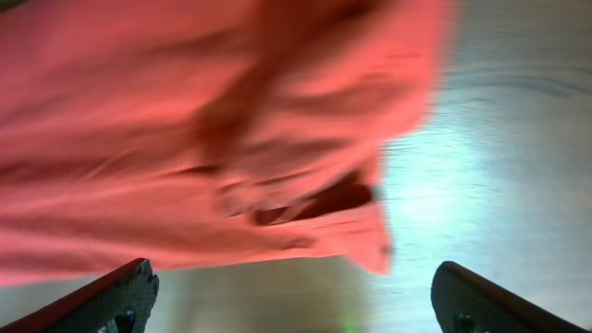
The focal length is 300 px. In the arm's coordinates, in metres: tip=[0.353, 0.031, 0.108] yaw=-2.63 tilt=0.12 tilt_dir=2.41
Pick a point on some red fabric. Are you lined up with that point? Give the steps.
Red fabric: pixel (116, 65)
Spot straight below the gripper: (287, 126)
Error right in the image ≈ -0.098 m
Error up in the image ≈ 0.039 m
Image right, in the arm's axes = (cos(yaw), sin(yaw)) = (cos(-2.63), sin(-2.63)) = (-0.872, -0.490)
Image up, in the arm's axes = (-sin(yaw), cos(yaw)) = (0.490, -0.872)
Move = error right × image right + error up × image up = -0.098 × (-0.872, -0.490) + 0.039 × (0.490, -0.872) = (0.105, 0.014) m
Target = tip + move = (0.353, 0.031) + (0.105, 0.014) = (0.458, 0.045) m
Distance to move = √(0.105² + 0.014²) = 0.106 m
Lined up (within 0.02 m)? 0.106 ≥ 0.02, so no
